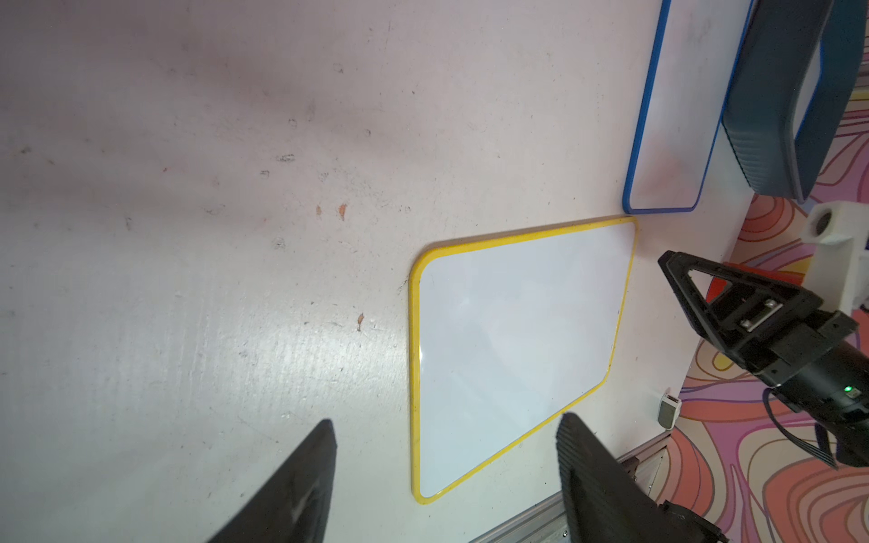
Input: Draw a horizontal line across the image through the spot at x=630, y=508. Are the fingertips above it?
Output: Yes.
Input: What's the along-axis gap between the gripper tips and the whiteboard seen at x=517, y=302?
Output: 16.3 cm.
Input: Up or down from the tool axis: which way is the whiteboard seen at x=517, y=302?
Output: The gripper should go down.
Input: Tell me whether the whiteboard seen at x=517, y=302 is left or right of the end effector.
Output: Easy: right.
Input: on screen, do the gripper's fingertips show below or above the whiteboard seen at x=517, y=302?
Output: In the picture, the gripper's fingertips are below the whiteboard seen at x=517, y=302.
